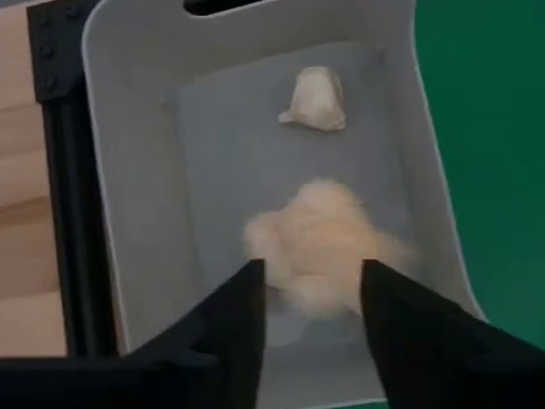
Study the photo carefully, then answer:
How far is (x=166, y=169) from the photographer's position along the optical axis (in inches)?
9.03

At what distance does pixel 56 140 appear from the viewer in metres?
0.25

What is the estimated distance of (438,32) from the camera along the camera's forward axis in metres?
0.23

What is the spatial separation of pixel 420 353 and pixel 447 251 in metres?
0.12

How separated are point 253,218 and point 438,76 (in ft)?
0.45

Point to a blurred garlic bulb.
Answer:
(322, 247)

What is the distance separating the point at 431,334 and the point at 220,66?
0.704ft

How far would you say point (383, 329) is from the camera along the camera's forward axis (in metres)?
0.09

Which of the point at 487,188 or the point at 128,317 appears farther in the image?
the point at 487,188

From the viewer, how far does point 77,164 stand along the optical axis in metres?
0.24

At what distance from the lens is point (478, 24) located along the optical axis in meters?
0.23

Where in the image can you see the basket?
[133, 134]

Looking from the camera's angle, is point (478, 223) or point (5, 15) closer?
point (478, 223)

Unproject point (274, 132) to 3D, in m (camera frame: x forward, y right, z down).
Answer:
(0.241, 0.001, -0.044)

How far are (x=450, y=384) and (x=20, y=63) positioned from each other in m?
0.32

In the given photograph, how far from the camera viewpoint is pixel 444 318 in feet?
0.23

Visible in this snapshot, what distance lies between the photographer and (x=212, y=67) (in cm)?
24.2

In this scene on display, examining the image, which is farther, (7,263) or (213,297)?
(7,263)

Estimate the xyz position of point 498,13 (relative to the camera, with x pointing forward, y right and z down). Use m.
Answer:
(0.226, 0.131, -0.111)
